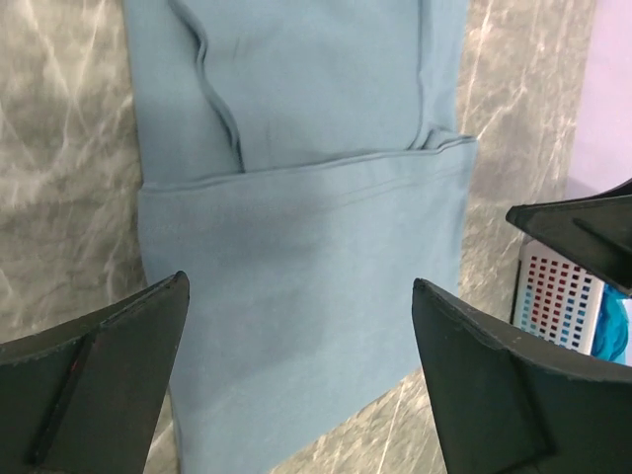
The distance from the camera to the grey-blue cloth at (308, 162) is 0.240 m.
